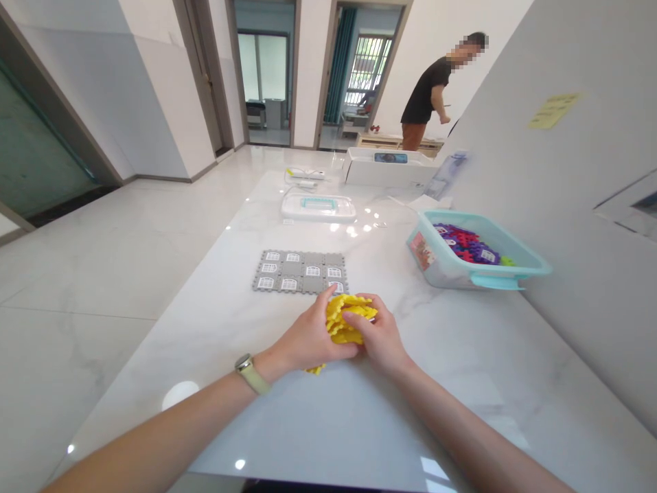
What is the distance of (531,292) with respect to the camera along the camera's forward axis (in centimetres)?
49.8

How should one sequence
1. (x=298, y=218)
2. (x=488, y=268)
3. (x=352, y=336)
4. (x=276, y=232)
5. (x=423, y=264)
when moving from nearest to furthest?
1. (x=352, y=336)
2. (x=488, y=268)
3. (x=423, y=264)
4. (x=276, y=232)
5. (x=298, y=218)

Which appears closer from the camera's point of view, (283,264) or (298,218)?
(283,264)

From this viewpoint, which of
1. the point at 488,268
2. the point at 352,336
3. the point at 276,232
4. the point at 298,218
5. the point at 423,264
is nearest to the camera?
the point at 352,336

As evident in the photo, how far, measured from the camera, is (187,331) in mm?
322

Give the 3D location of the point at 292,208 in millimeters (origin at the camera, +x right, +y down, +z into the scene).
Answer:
(-118, -162, 677)

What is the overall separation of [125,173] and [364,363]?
312.5cm

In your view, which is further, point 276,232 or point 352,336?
point 276,232

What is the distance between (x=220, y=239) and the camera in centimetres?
52.1

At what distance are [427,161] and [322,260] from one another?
2.931 feet

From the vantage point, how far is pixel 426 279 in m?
0.503

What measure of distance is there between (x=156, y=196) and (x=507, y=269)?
2.484m

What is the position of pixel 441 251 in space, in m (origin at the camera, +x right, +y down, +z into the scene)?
(0.221, 0.012, 0.449)

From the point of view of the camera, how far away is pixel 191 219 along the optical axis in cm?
162.8

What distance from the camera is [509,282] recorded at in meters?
0.431

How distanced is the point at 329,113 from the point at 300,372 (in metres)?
6.760

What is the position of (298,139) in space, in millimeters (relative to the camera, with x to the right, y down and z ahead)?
(-530, -2492, 3685)

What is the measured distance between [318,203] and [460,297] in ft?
1.687

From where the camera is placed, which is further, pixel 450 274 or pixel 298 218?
pixel 298 218

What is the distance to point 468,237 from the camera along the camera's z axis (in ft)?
1.779

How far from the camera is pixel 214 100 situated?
2.578 m

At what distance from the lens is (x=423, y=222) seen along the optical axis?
51.4cm

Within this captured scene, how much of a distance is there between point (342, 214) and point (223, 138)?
354.4cm
